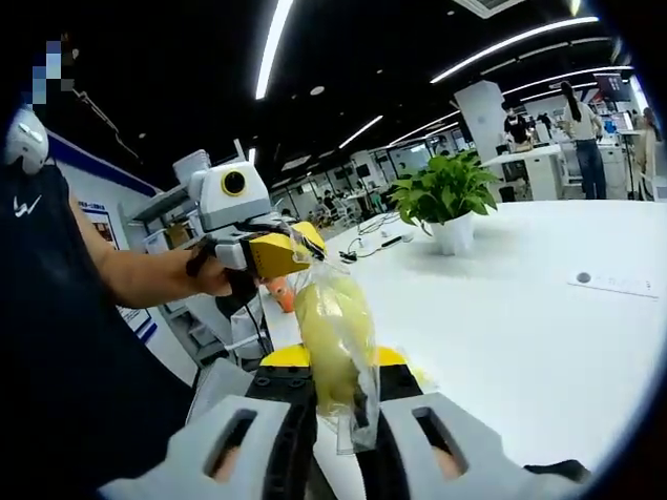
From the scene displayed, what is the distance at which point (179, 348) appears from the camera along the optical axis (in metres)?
1.865

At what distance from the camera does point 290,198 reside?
19.025 ft

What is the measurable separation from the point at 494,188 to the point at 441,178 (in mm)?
4157

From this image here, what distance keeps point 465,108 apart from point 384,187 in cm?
303.5

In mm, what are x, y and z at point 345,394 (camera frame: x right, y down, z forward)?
(4, 57, 74)

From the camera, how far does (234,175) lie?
0.201m

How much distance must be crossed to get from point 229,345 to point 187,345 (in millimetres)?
1589

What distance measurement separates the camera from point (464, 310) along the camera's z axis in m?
0.419

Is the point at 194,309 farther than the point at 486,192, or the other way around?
the point at 194,309

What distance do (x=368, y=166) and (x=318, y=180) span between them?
4.663 ft

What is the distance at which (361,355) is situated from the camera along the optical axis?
0.083 meters

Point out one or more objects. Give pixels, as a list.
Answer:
- white table [521,344]
- clear plastic bag [335,313]

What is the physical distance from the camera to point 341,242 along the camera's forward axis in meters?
1.512

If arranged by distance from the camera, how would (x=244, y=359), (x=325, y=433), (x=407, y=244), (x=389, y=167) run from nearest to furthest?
(x=325, y=433) → (x=407, y=244) → (x=244, y=359) → (x=389, y=167)

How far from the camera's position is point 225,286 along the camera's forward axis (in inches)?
10.16

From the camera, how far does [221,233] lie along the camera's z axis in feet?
0.615

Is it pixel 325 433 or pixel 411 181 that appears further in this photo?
pixel 411 181

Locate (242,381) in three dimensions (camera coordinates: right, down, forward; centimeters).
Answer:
(-17.2, 25.0, 33.9)
